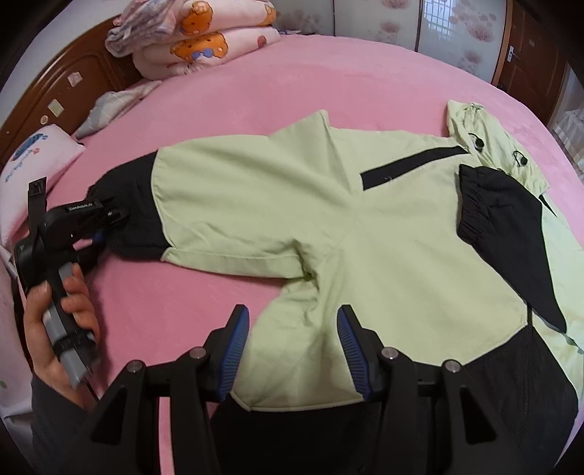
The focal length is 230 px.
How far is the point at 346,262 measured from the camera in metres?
0.177

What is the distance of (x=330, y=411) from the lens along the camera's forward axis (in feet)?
0.413

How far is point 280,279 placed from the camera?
184mm

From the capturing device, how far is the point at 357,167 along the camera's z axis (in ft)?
0.769

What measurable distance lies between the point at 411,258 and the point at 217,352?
0.557ft

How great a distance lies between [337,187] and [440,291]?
140mm

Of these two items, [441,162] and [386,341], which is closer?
[386,341]

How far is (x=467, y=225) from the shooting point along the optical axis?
18.4 cm

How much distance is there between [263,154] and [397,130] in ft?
0.688

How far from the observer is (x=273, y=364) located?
0.480 feet

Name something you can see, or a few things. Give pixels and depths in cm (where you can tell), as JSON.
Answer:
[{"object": "wooden headboard", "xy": [73, 84]}, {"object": "pink bedsheet", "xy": [329, 80], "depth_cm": 40.4}]

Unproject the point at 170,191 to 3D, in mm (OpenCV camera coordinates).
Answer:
(-156, -75, 244)

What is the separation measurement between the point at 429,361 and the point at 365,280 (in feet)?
0.289

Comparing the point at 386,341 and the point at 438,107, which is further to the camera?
the point at 438,107

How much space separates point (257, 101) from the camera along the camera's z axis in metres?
0.360

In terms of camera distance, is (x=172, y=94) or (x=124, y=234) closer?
(x=124, y=234)

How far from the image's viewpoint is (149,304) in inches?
7.08

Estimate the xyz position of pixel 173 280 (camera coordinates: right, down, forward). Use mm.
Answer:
(-115, 27, 190)
